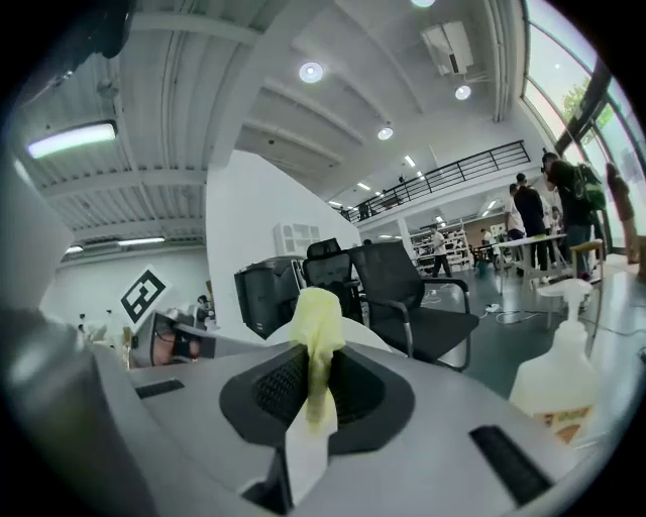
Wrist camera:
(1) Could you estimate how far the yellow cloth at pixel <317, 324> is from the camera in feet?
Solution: 0.3 feet
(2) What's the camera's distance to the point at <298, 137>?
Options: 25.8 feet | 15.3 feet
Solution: 15.3 feet
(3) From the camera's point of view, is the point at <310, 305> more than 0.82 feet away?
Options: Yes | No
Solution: No
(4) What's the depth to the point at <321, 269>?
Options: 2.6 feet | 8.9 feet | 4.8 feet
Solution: 4.8 feet
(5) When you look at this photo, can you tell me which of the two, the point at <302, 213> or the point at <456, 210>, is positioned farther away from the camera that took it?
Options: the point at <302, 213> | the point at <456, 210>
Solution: the point at <456, 210>
